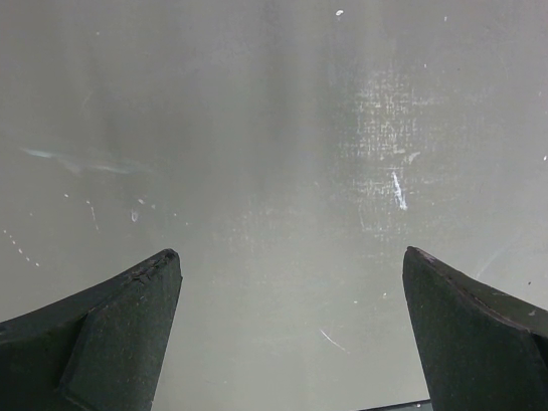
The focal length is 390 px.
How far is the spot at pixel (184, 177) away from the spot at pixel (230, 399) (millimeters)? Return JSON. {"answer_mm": 170}
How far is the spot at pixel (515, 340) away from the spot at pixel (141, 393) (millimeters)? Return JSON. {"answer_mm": 97}
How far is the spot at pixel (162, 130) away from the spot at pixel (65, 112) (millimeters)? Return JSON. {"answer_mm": 52}
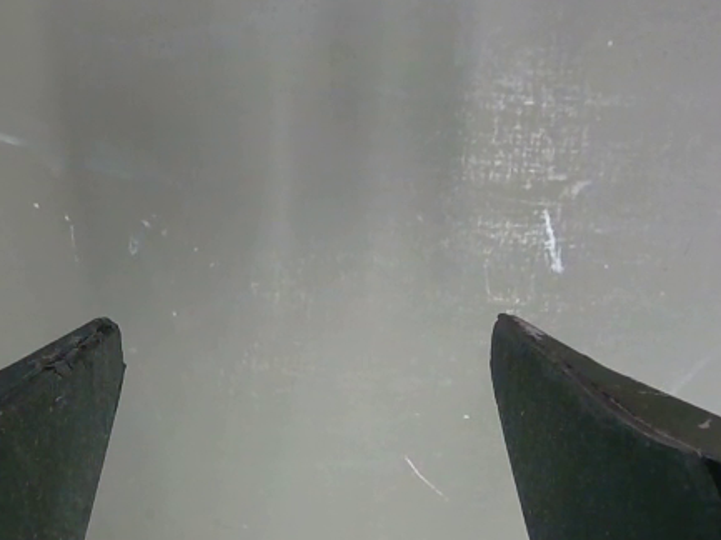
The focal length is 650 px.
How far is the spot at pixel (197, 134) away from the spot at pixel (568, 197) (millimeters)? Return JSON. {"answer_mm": 148}
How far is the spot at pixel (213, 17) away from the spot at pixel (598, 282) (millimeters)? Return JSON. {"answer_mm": 186}
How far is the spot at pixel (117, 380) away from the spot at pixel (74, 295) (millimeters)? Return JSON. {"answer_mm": 123}
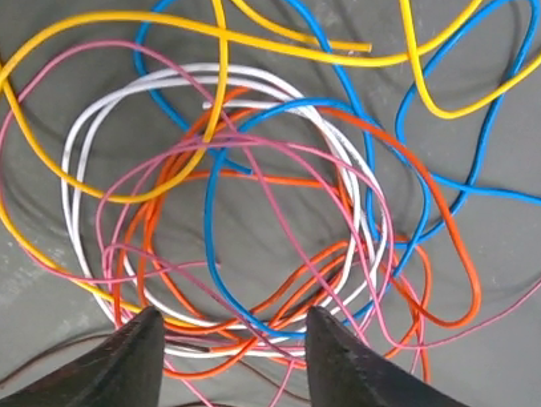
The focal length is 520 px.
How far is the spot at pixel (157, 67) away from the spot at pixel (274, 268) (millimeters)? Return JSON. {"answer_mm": 80}
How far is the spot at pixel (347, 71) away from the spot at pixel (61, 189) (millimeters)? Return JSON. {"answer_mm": 91}
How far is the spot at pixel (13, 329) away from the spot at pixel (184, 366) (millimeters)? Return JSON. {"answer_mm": 65}
